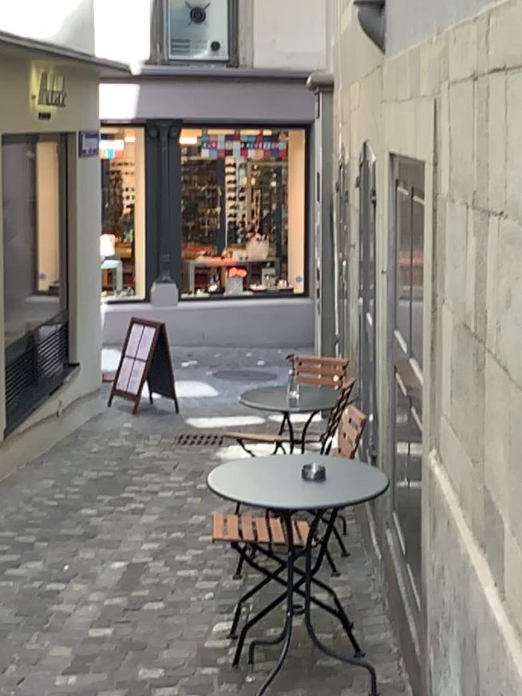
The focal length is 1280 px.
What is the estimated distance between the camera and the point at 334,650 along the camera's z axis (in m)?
4.65

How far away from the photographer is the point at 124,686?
4485 millimetres

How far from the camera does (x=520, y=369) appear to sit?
91.6 inches

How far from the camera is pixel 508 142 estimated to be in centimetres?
241

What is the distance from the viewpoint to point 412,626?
14.5 ft

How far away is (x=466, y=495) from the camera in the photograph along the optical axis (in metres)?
3.00
